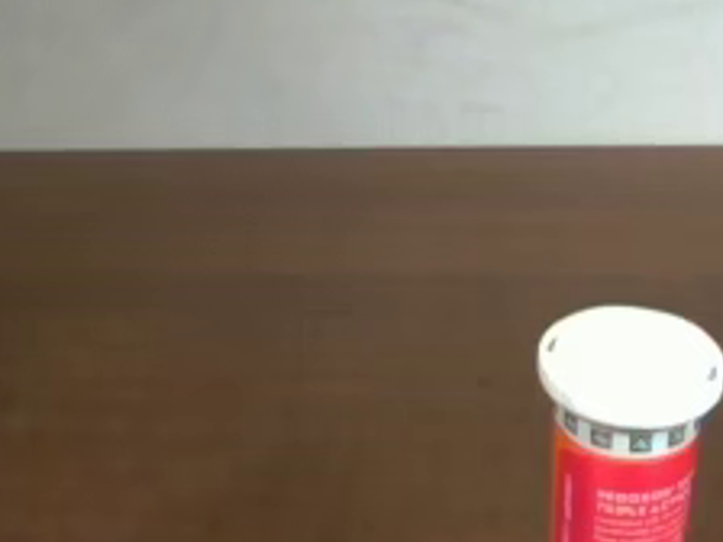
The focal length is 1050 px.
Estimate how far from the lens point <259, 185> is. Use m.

0.608 meters

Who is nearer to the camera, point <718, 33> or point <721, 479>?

point <721, 479>

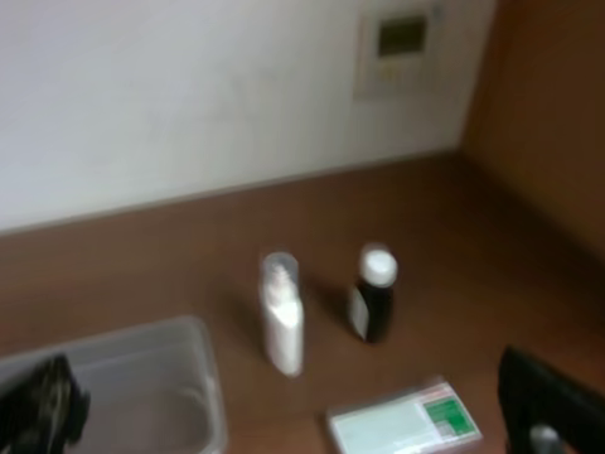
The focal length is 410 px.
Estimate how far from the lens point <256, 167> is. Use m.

0.697 meters

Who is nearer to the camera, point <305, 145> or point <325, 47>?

point <325, 47>

